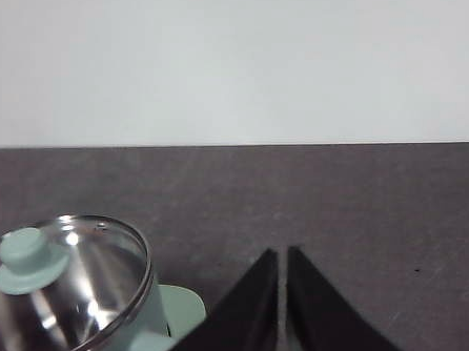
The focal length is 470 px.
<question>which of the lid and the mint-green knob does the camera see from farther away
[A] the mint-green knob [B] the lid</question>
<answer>[B] the lid</answer>
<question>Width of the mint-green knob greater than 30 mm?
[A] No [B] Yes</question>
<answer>[B] Yes</answer>
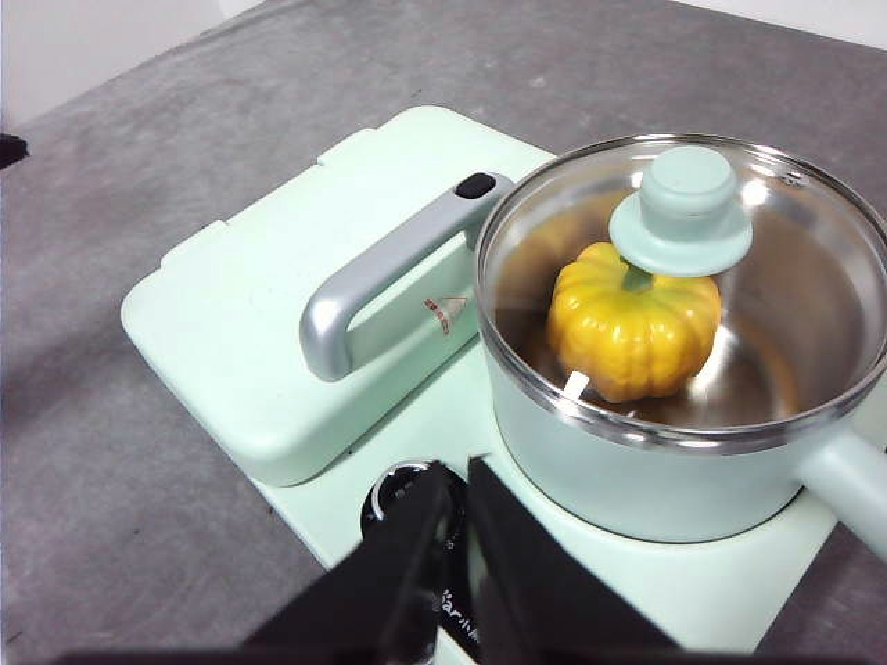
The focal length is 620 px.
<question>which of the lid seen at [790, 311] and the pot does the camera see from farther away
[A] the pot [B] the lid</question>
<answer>[B] the lid</answer>
